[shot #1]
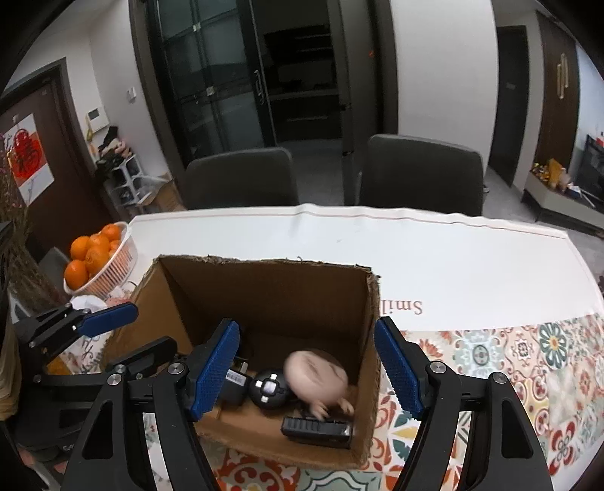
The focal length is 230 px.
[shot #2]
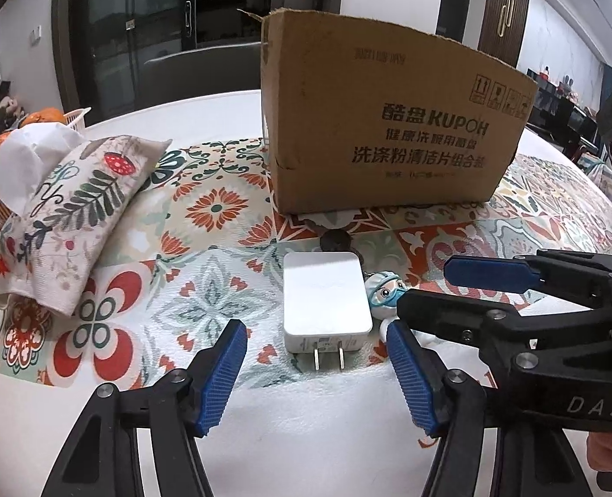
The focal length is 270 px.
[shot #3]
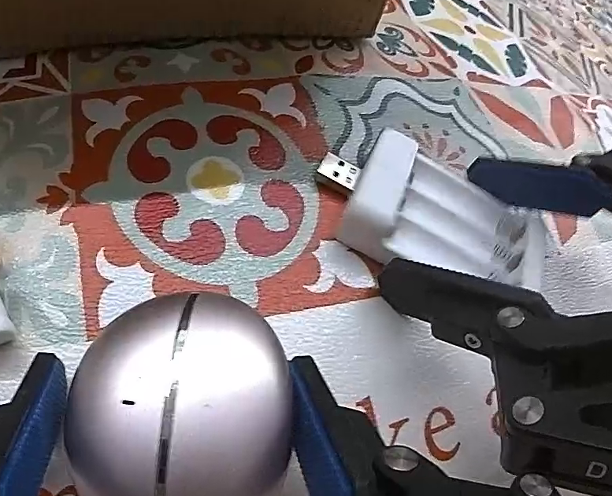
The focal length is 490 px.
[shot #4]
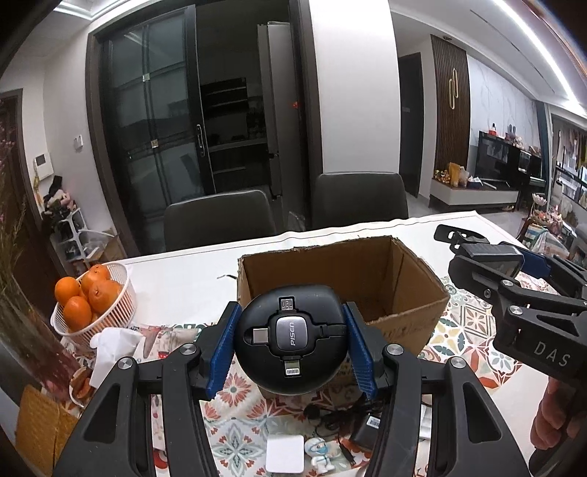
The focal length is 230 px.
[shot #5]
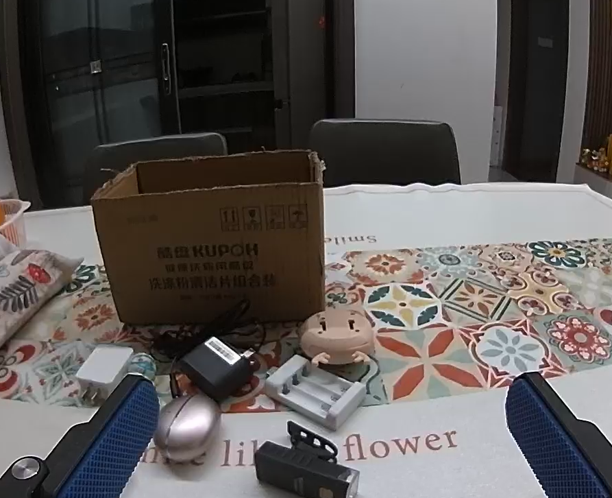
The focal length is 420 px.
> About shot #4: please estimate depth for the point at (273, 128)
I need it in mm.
1409 millimeters.
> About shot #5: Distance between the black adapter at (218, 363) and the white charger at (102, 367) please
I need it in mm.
113 millimeters.
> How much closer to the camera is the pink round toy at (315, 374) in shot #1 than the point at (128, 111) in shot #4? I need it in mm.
805 millimeters.
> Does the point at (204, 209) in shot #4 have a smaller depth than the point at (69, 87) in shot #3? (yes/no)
No.
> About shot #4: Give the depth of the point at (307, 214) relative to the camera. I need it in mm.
1780 millimeters.
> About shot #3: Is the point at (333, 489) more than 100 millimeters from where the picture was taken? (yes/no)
No.
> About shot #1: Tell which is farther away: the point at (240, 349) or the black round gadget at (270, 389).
The point at (240, 349).
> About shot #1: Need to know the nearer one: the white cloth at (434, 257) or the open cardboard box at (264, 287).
The open cardboard box.
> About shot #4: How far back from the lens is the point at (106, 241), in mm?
1233 millimeters.
